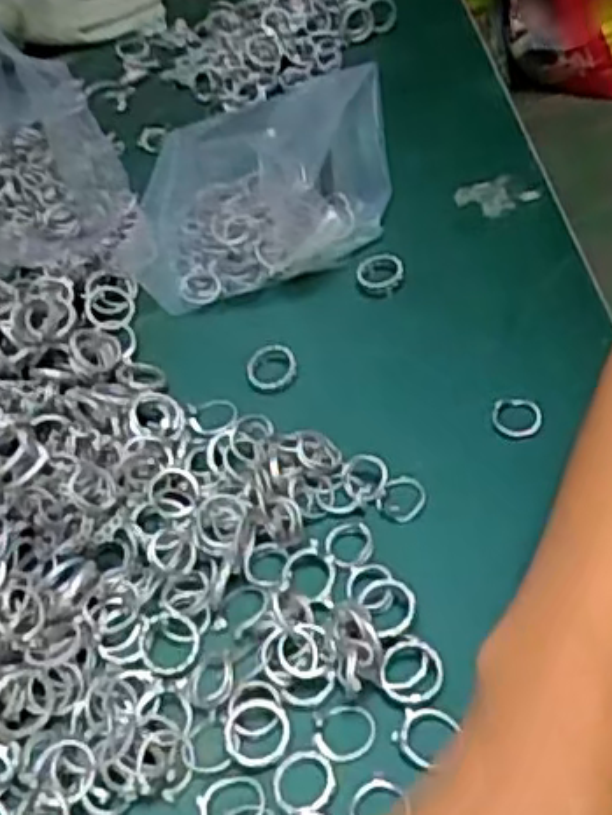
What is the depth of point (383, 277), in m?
0.521
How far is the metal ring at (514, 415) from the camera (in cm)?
45.4
